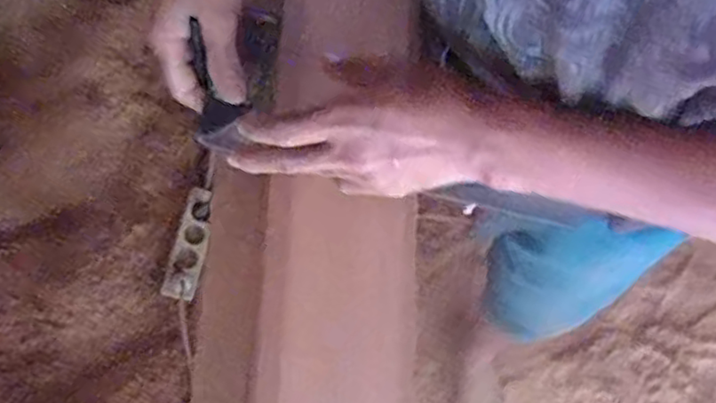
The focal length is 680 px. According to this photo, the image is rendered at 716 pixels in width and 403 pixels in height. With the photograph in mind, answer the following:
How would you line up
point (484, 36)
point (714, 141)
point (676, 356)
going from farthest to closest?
point (676, 356) > point (484, 36) > point (714, 141)

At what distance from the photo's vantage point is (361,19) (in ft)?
1.751

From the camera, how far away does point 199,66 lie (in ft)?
1.699

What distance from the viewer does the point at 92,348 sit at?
1091mm

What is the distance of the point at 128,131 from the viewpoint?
121.8 centimetres

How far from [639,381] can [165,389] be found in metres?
0.825

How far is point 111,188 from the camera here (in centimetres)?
118.7

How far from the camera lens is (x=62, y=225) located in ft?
3.796

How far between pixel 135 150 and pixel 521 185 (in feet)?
3.083

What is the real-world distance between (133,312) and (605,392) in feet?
2.754

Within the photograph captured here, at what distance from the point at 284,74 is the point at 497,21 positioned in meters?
0.203

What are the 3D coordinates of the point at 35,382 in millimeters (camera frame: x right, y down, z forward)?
(-499, 280, 1052)

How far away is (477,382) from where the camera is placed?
1204 mm

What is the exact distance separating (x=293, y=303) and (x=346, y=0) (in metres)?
0.240

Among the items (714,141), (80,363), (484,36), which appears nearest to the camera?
(714,141)

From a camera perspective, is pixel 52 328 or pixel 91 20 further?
pixel 91 20

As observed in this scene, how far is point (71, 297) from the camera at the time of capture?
111.0cm

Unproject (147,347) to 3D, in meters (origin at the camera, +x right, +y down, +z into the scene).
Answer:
(-0.344, 0.239, 1.110)

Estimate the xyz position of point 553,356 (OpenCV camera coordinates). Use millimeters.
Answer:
(361, 286, 1252)

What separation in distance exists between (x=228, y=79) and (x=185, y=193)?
738mm

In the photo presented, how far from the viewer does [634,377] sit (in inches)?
48.11

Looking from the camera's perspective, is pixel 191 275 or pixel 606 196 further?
pixel 191 275

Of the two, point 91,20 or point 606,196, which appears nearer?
point 606,196
